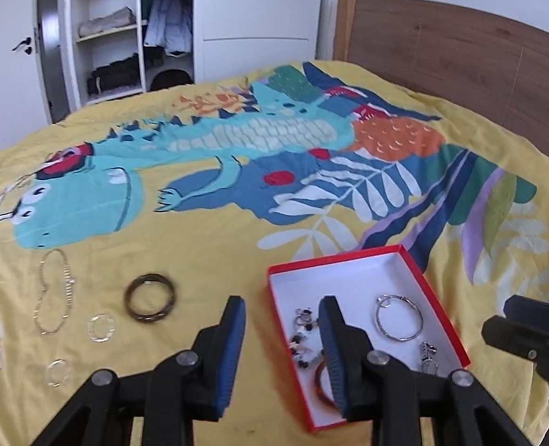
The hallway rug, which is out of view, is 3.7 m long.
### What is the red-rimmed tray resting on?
The red-rimmed tray is resting on the bed.

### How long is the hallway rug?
The hallway rug is 3.7 m long.

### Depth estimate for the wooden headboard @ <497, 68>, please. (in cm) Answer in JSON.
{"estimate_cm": 62.1}

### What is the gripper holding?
Nothing clearly visible

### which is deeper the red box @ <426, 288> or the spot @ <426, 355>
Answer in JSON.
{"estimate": "red box"}

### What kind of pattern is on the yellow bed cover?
Colourful leaves and animal-like shapes

